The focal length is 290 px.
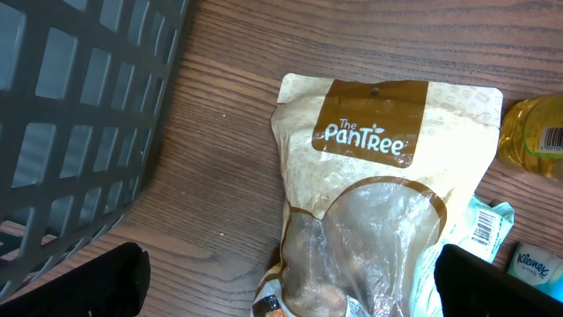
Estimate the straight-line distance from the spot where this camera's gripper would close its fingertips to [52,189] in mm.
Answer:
106

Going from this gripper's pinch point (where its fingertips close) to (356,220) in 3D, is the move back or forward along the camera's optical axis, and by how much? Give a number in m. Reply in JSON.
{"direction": "forward", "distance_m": 0.094}

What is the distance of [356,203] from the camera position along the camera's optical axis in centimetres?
19.3

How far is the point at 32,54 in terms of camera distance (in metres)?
0.096

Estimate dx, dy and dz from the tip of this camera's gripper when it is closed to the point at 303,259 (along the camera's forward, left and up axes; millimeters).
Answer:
(107, -15, -37)

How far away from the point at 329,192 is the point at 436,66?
0.462 ft

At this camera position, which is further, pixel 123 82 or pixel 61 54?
pixel 123 82

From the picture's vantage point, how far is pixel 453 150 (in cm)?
18.0

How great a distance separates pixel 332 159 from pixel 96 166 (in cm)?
14.5

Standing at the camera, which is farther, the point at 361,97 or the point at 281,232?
the point at 281,232

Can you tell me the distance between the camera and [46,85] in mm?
105

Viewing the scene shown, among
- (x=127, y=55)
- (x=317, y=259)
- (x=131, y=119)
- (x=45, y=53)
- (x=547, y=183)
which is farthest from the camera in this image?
(x=547, y=183)

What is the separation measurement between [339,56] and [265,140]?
0.094m

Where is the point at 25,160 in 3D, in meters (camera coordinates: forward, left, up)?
(0.106, 0.097, -0.001)

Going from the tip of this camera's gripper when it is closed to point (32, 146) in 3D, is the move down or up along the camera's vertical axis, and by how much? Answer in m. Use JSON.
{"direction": "up", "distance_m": 0.039}

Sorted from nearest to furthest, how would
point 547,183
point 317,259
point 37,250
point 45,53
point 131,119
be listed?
point 45,53 → point 37,250 → point 131,119 → point 317,259 → point 547,183

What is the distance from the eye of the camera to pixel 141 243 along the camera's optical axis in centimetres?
26.4

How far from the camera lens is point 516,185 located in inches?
9.15

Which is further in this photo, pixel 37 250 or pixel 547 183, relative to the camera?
pixel 547 183

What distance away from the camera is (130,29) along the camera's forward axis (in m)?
0.146

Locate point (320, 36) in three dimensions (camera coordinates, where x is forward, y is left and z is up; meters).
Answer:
(0.239, -0.032, 0.103)

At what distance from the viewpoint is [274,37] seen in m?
0.242

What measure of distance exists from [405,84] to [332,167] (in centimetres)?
7.9

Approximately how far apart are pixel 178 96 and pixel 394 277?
221 millimetres

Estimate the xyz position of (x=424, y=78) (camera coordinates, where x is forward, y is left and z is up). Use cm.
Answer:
(23.4, -11.7, 6.6)

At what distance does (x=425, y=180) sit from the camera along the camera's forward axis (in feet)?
0.608

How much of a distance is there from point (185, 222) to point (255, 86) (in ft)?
0.448
